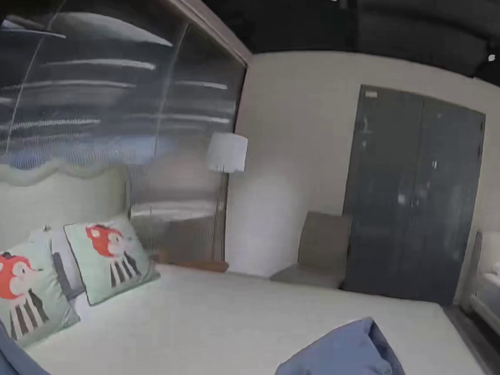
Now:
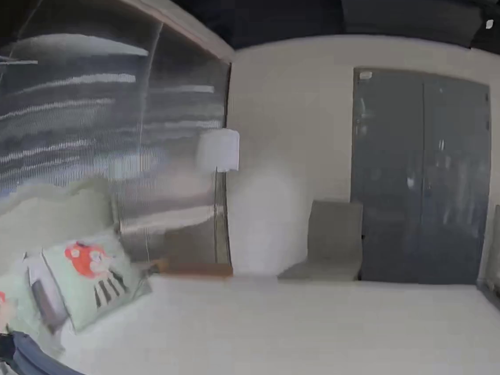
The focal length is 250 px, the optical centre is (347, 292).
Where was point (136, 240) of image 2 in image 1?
[142, 226]
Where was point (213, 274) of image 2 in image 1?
[210, 269]
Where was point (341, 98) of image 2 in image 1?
[346, 115]
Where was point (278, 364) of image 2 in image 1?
[269, 342]
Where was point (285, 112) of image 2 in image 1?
[292, 122]
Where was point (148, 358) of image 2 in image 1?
[162, 330]
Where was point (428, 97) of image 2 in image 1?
[427, 123]
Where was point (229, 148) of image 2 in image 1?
[238, 152]
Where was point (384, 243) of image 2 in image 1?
[369, 255]
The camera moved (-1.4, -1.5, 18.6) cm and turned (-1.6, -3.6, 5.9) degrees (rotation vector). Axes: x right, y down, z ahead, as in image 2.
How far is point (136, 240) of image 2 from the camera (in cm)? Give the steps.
Same point in image 1: (142, 226)
Lens distortion: too large to triangulate
Depth by eye ≈ 131.6 cm
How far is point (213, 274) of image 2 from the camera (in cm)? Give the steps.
Same point in image 1: (210, 269)
Lens distortion: too large to triangulate
Depth by eye ≈ 154.1 cm
